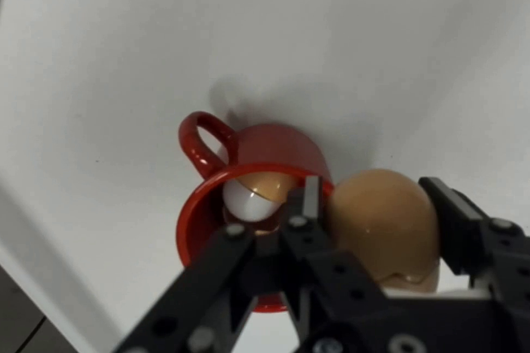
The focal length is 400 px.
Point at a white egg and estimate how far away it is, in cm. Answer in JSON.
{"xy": [249, 206], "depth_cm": 23.9}
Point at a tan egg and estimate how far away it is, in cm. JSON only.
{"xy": [380, 209], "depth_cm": 14.5}
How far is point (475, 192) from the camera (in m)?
0.303
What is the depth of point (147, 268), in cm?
31.0
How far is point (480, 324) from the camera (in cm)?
8.8
